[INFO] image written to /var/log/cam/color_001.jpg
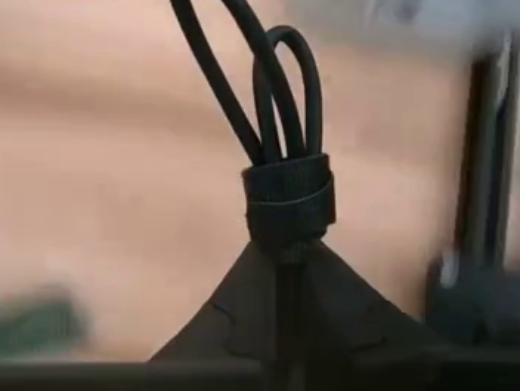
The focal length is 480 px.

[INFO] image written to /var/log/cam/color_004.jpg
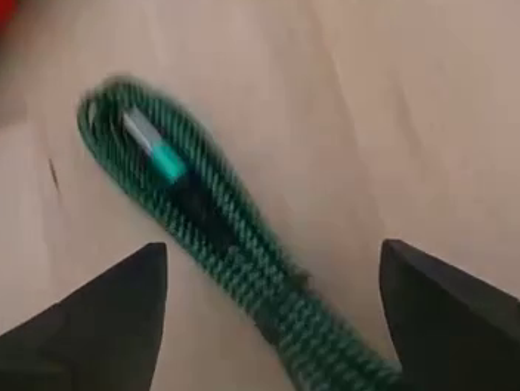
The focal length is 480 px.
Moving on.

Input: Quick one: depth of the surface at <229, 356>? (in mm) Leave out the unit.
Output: 124
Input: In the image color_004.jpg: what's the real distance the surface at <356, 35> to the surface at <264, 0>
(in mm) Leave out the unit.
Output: 30
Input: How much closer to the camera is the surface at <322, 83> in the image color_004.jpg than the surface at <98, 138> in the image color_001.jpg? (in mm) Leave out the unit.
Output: 133
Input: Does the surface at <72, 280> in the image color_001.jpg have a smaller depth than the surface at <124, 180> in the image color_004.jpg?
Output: no
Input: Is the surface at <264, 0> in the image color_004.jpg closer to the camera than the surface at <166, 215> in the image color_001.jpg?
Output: yes
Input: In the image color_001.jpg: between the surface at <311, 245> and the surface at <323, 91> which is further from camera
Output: surface at <323, 91>
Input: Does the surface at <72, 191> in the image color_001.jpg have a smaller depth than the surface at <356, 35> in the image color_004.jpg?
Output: no
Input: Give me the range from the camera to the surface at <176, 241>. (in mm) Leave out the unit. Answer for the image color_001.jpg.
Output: 265
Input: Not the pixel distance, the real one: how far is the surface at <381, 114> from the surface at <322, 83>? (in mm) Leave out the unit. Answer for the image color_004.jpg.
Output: 18
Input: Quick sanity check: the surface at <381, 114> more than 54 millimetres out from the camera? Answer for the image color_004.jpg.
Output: yes
